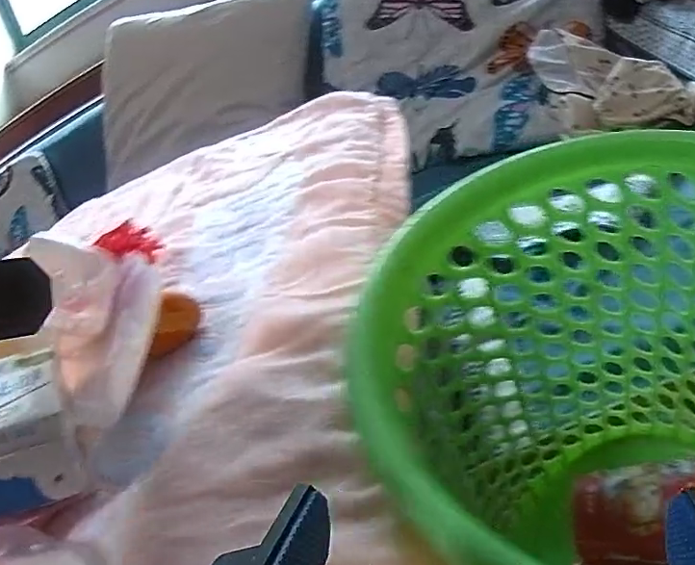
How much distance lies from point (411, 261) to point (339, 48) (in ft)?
3.426

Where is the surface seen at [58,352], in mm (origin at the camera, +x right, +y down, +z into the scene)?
(-169, 35, 312)

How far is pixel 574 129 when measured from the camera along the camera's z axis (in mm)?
951

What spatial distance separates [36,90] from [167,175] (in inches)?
70.98

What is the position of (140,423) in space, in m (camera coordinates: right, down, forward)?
(-0.111, 0.068, 0.290)

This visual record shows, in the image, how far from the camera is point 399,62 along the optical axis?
115.7 centimetres

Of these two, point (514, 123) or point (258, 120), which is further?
point (258, 120)

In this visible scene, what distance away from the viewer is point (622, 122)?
91.6 centimetres

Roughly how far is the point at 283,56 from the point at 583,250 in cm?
105.5

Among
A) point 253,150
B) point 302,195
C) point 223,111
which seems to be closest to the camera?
point 302,195

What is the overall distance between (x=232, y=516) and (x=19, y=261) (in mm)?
129

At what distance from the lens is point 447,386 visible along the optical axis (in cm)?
28.3

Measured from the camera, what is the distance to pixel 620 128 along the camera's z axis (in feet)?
3.022

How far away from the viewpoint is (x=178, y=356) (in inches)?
12.72

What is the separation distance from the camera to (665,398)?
378 mm

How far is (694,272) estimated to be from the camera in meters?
0.312

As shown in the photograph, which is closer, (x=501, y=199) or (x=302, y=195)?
(x=501, y=199)

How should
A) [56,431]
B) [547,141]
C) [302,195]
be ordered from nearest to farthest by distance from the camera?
[56,431] < [302,195] < [547,141]

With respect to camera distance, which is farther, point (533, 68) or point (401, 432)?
point (533, 68)

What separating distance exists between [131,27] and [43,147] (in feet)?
1.277

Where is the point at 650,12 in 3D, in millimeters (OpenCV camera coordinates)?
(574, -573, 1007)

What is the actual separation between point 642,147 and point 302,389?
0.219 meters

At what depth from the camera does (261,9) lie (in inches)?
46.95
